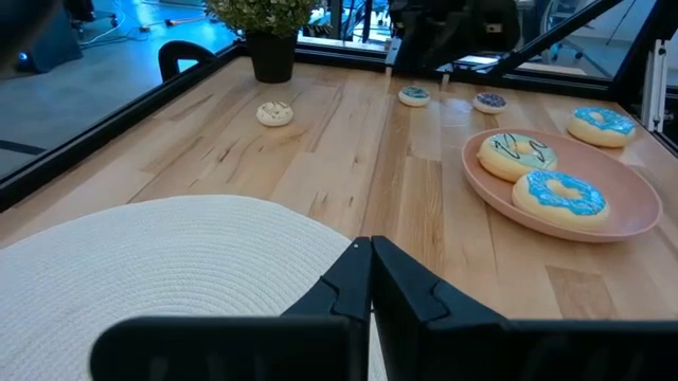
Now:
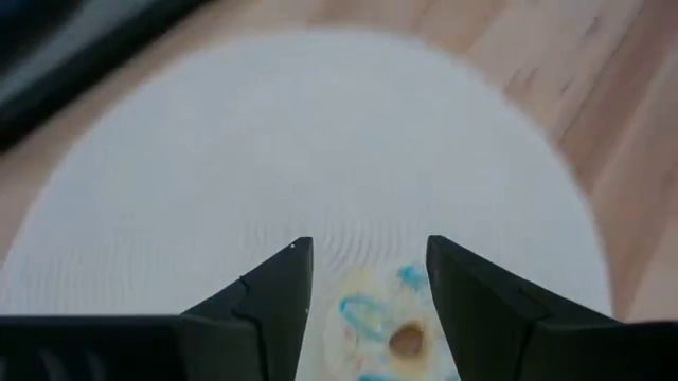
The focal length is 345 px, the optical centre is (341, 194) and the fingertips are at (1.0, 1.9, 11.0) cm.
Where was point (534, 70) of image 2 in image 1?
[326, 194]
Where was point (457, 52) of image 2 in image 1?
[264, 198]
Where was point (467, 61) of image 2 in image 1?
[274, 201]
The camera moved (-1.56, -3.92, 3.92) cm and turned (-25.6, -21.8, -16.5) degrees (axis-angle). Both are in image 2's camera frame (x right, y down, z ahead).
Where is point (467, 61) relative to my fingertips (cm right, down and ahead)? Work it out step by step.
Match in image 1: (274, 201)
Lens distortion: small
Without the rotation = (274, 201) rotated by (25.6, 21.8, 16.5) degrees = (433, 36)
Shift in x = 433 - 467 = -34 px
Pixels from centre = 433 - 341 = 92 px
Depth = (focal length * move right - pixels from centre * move ahead) / shift = (345 * (-1.56) - 92 * 3.92) / (-34) = (-538.2 - 360.64) / (-34) = -898.84 / (-34) = 26.4 cm
Right of the camera ~ 9.8 cm
Down from the camera ~ -10.3 cm
From the fingertips = (right, down, depth) - fingertips = (9.8, -10.3, 26.4) - (1.0, 1.9, 11.0) = (8.8, -12.2, 15.4) cm
Between the fingers? no
